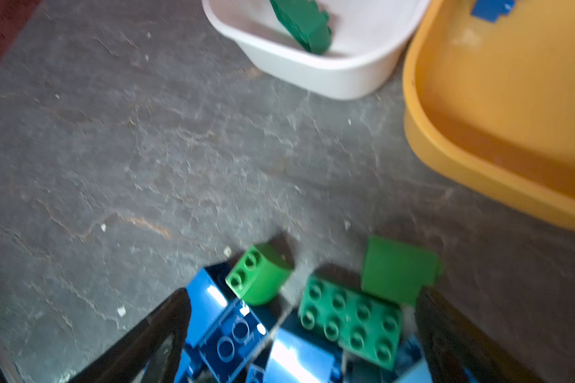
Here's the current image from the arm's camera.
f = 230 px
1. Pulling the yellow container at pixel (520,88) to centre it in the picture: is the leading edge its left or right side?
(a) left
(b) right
a
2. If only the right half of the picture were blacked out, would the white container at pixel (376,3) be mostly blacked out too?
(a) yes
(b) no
a
